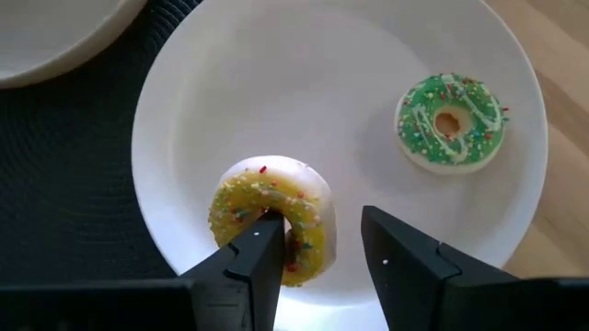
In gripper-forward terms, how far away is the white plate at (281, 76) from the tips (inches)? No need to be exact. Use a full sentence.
The forward distance from the fingertips along the approach axis to the white plate at (281, 76) is 3 inches.

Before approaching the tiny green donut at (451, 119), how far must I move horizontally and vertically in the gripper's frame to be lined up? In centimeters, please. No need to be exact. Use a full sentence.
Aligning the claw with the tiny green donut at (451, 119) in the gripper's own frame takes 6 centimeters to the right and 3 centimeters up.

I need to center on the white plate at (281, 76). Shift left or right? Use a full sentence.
The side of the gripper that the white plate at (281, 76) is on is the left.

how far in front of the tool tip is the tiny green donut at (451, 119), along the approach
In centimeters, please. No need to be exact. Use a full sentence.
In the gripper's forward direction, the gap from the tips to the tiny green donut at (451, 119) measures 5 centimeters.

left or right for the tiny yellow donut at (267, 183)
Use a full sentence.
To bring the tool in line with the tiny yellow donut at (267, 183), nudge it left.

